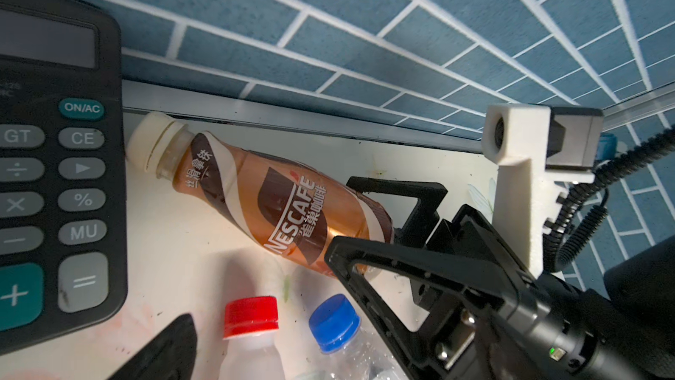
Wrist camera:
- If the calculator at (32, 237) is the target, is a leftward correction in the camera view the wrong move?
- no
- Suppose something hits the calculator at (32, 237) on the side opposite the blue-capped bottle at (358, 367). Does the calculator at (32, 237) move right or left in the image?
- right
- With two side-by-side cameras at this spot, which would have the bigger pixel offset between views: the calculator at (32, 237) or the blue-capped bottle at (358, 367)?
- the calculator
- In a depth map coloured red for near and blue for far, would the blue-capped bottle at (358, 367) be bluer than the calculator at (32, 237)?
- yes
